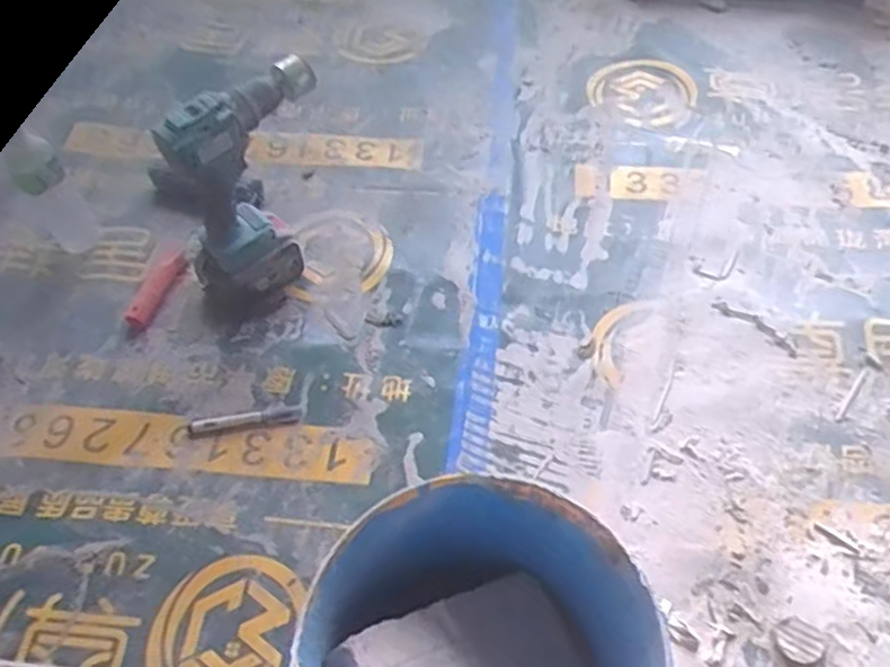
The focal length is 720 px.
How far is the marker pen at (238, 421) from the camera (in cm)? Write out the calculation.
Edge pixels: (187, 426), (303, 412)
True span across the view ≈ 13.5 cm
Span in pixels = √((303 − 187)² + (426 − 412)²) = 117 px
Depth = focal length × true span / span in pixels = 720 × 13.5 / 117 = 83.1 cm
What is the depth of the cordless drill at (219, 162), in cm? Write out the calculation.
Edge pixels: (278, 60), (261, 295)
True span across the view ≈ 27.9 cm
Span in pixels = √((278 − 261)² + (295 − 60)²) = 236 px
Depth = focal length × true span / span in pixels = 720 × 27.9 / 236 = 85.1 cm
